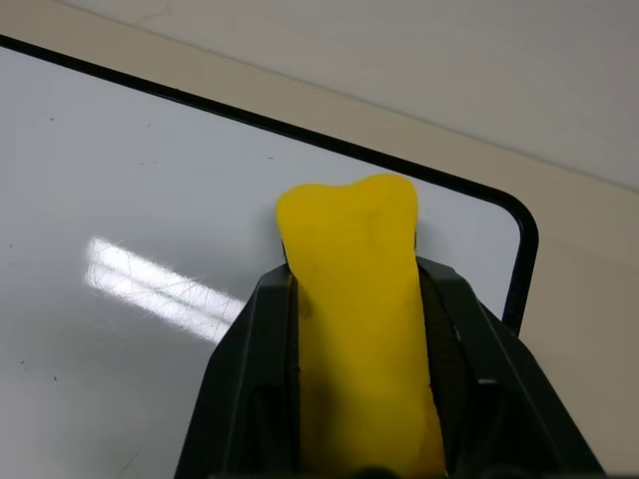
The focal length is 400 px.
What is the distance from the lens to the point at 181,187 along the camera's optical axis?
0.121 m

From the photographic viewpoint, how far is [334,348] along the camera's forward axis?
0.274 ft

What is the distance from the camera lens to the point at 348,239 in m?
0.094

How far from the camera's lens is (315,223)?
97 millimetres

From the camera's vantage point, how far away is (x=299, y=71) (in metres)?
0.143

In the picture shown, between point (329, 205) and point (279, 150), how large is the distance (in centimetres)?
3.7

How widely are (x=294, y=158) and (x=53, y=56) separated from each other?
9.9cm

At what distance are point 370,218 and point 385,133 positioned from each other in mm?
47

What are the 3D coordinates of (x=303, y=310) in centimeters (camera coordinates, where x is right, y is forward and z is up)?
(-0.3, 8.8, -1.6)

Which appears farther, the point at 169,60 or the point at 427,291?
the point at 169,60

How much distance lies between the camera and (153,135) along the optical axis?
128mm

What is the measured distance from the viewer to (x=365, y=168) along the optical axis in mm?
124

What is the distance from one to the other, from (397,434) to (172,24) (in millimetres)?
158

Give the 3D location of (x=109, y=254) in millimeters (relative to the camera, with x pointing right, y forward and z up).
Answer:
(-59, 114, -5)

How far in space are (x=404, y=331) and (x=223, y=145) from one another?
8.1 cm

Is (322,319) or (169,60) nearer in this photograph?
(322,319)

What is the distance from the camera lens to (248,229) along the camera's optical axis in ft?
0.380

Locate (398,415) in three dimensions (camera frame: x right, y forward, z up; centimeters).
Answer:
(1.7, 7.7, -3.5)

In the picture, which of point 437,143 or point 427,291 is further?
point 437,143

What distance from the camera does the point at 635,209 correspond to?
0.121 metres

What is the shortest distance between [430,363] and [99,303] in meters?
0.089
